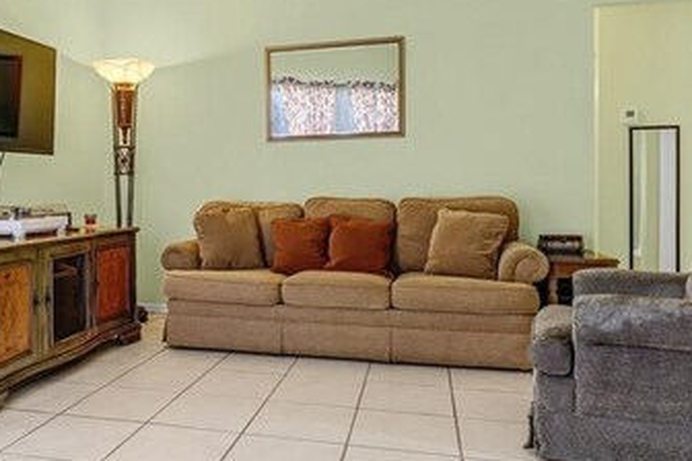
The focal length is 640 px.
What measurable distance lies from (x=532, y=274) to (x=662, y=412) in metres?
1.38

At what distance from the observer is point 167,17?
4892 mm

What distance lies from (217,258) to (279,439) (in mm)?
1761

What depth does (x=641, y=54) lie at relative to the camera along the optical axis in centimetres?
617

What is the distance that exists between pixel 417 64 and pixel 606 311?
271cm

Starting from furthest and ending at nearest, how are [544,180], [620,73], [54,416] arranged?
[620,73] → [544,180] → [54,416]

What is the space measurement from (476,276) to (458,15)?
1890mm

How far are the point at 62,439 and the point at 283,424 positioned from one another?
916 mm

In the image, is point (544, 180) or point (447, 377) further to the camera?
point (544, 180)

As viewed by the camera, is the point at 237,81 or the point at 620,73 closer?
the point at 237,81

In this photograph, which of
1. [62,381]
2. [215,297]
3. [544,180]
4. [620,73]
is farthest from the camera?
[620,73]

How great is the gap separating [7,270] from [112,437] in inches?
37.9

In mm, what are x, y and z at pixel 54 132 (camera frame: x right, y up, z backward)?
(-2003, 675, -4139)

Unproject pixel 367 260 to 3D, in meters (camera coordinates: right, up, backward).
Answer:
(0.11, -0.19, -4.08)

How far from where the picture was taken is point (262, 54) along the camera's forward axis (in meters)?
4.81

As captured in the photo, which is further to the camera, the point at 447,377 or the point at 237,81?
the point at 237,81

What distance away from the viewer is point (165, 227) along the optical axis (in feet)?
16.3

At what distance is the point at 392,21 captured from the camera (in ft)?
15.4

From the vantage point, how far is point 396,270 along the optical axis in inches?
170

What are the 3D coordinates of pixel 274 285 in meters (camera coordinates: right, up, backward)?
(-0.44, -0.33, -3.81)

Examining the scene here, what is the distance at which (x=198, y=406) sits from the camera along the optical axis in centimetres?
293

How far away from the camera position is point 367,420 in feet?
9.37

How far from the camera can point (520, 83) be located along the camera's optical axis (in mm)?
4605
